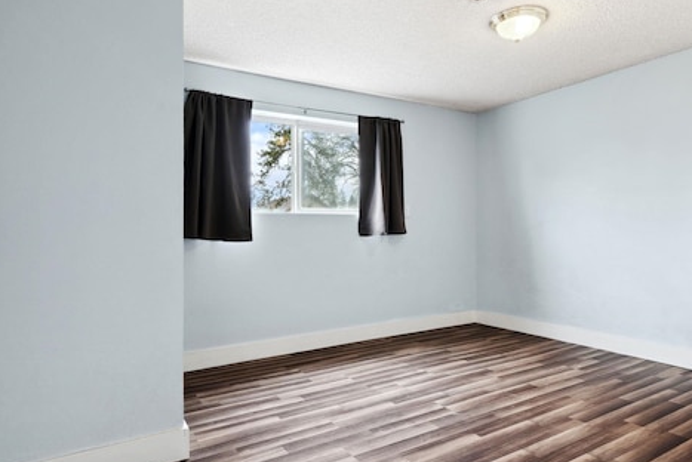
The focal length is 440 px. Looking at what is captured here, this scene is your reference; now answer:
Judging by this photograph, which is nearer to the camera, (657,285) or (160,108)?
(160,108)

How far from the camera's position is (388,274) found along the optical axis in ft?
15.3

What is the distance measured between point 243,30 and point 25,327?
227 centimetres

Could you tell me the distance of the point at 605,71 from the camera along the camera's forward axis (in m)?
3.87

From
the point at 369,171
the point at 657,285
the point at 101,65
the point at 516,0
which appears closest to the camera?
the point at 101,65

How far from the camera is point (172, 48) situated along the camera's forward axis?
7.22ft

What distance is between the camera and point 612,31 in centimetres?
304

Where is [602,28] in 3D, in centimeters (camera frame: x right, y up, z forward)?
(183, 144, 299)

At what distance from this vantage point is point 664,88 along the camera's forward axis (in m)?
3.50

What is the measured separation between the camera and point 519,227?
4783 millimetres

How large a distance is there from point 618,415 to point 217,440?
234cm

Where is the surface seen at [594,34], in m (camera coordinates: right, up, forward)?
(1.84, 1.45, 3.10)

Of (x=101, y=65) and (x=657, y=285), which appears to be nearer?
(x=101, y=65)

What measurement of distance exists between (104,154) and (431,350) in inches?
124

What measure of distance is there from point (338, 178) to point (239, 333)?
5.83 ft

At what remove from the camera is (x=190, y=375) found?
3.51 metres

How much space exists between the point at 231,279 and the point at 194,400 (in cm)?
113

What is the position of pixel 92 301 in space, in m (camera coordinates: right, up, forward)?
(-1.12, -0.31, 2.02)

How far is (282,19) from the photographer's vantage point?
9.70 ft

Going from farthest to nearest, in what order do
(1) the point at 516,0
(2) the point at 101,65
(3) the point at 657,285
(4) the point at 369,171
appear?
(4) the point at 369,171
(3) the point at 657,285
(1) the point at 516,0
(2) the point at 101,65

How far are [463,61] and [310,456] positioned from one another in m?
3.16

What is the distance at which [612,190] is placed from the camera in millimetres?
3906

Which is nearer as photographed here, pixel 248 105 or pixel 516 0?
pixel 516 0
